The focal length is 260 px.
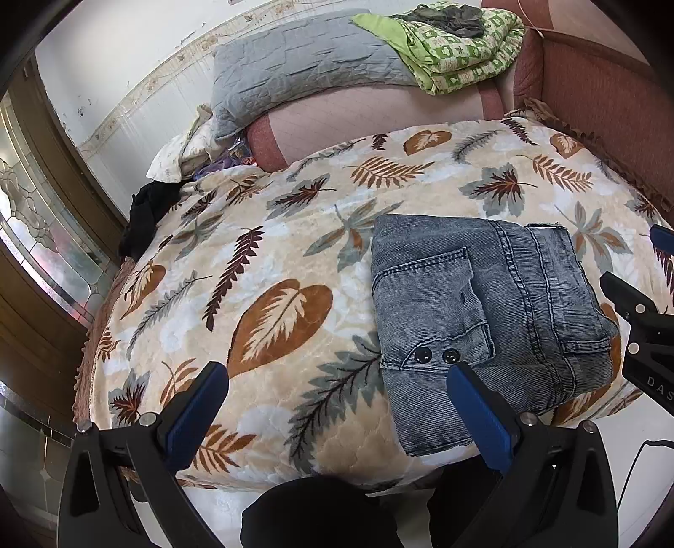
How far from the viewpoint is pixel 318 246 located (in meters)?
0.384

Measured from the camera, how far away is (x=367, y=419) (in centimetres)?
21.4

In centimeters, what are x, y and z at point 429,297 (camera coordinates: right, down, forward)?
(8.8, 0.7, 23.3)

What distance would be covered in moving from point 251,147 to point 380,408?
0.765m

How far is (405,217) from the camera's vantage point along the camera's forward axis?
0.275 metres

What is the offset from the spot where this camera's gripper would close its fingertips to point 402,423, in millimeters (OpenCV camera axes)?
(50, 66, 42)

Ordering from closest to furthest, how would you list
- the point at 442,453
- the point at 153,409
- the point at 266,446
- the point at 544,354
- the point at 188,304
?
the point at 544,354
the point at 442,453
the point at 266,446
the point at 153,409
the point at 188,304

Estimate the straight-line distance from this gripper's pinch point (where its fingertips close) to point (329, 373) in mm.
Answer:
126

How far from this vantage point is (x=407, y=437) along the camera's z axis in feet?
0.530

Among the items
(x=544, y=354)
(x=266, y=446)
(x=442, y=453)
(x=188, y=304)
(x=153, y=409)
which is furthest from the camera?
(x=188, y=304)

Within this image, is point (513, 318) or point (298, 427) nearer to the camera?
point (513, 318)

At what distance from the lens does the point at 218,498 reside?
24.7 cm

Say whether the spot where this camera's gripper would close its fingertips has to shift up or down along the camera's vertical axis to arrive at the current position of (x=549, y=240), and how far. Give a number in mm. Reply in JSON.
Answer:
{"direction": "up", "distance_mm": 90}

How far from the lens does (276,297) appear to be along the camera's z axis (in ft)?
1.106

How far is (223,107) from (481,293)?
2.541 ft

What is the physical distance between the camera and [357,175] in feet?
1.606

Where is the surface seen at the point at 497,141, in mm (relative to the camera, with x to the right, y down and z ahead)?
(369, -339, 434)

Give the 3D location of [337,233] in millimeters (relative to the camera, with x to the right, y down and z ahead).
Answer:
(2, -86, 389)

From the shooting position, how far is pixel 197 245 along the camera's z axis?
0.496 metres

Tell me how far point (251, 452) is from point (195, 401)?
0.665ft

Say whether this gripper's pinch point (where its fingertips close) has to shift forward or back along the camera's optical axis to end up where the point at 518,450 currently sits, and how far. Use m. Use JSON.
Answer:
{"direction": "back", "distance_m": 0.081}

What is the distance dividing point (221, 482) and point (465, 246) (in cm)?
39.0

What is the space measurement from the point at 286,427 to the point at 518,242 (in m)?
0.297

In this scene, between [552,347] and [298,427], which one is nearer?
[552,347]

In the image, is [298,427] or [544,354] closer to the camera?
[544,354]

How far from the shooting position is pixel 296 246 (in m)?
0.398

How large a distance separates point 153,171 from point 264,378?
2.766 feet
